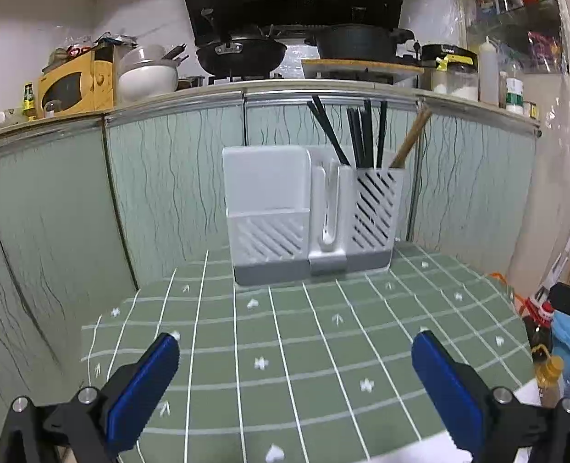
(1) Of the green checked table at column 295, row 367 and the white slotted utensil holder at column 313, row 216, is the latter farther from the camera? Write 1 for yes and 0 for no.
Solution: 1
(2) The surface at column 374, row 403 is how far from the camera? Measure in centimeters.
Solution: Roughly 21.1 centimeters from the viewpoint.
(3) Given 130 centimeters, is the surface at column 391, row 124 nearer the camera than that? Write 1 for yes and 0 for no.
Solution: 1
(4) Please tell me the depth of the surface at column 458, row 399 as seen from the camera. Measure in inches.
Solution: Maybe 2.4 inches.
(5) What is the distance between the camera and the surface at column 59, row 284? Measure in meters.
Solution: The surface at column 59, row 284 sits about 0.545 meters away.
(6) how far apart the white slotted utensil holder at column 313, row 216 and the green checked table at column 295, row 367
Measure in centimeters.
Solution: Approximately 19.2 centimeters.
